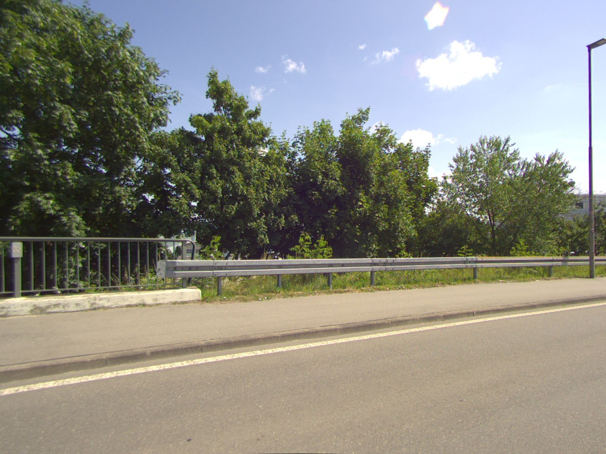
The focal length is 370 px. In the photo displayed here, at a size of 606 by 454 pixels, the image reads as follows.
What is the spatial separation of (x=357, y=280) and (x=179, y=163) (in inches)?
202

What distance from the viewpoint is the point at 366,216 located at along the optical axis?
11.6m

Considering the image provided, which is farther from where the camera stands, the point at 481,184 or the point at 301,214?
the point at 481,184

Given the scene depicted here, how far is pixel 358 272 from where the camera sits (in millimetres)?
9700

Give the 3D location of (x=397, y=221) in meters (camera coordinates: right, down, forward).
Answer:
(3.00, -0.17, 11.91)

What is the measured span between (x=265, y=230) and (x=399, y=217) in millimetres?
4300

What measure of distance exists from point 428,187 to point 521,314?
36.6ft

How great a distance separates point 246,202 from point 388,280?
13.3ft

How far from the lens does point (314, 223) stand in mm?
11136

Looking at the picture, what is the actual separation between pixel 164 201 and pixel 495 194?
12522mm

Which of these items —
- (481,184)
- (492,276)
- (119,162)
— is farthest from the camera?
(481,184)

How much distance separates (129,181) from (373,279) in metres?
8.00

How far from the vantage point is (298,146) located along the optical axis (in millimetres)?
12394

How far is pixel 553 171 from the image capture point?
15901mm

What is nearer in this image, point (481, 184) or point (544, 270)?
point (544, 270)

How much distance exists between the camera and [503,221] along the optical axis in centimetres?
1604

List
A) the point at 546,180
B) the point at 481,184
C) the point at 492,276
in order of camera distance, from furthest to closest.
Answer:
the point at 546,180 → the point at 481,184 → the point at 492,276

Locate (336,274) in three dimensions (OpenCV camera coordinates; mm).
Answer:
(855, 1184, 9615)

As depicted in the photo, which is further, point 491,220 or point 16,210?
point 491,220

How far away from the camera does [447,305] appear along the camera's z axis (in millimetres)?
7072

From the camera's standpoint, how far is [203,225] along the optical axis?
9128 mm

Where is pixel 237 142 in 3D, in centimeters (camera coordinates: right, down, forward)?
(-174, -216, 994)

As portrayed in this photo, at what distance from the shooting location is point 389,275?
401 inches
